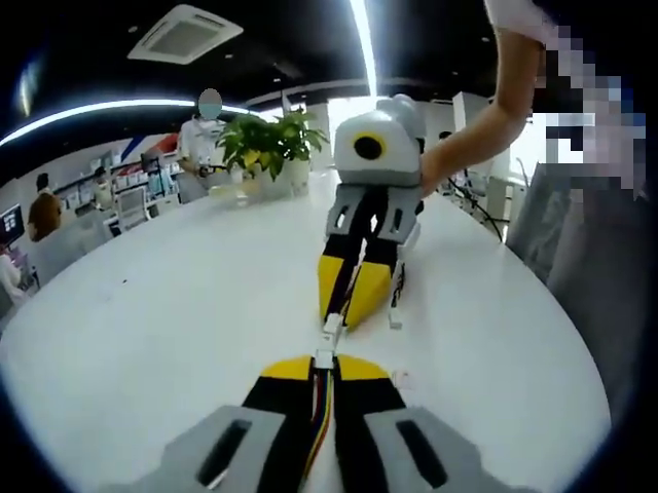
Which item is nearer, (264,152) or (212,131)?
(264,152)

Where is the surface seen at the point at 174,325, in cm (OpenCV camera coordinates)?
(-14.8, 6.7, 16.1)

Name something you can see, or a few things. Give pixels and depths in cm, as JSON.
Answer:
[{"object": "bare forearm", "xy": [483, 123], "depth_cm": 20.2}]

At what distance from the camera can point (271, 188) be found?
2.184 ft

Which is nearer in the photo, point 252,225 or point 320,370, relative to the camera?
point 320,370

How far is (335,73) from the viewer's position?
3.545m

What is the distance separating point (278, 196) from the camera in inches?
27.04

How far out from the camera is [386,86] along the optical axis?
3.875 m

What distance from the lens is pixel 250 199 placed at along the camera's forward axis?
69.5cm

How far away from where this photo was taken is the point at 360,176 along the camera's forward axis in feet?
0.617

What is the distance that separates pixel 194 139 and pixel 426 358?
170.2 centimetres

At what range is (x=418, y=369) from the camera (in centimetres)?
11.5

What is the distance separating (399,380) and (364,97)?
607.0 cm

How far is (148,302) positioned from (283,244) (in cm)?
21.1

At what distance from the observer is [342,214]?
19.4 cm

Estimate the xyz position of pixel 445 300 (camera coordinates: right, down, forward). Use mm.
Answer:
(106, 41, 173)

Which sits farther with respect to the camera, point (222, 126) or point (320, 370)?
point (222, 126)

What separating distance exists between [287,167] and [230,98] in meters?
5.610
